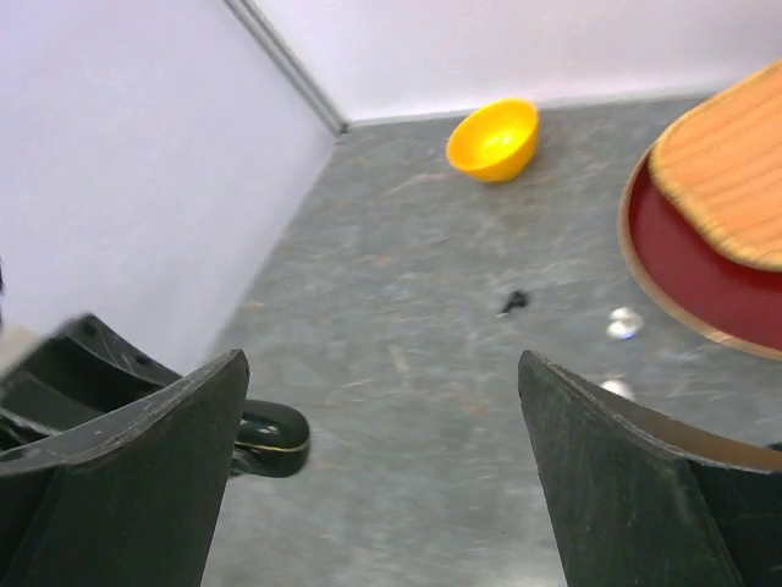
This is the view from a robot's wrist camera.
Is the red plate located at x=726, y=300 sitting left or right of the fingertips? Right.
How far past the fingertips, in the pointing direction, is the red plate? A rough figure will do. Looks like 0.16 meters.
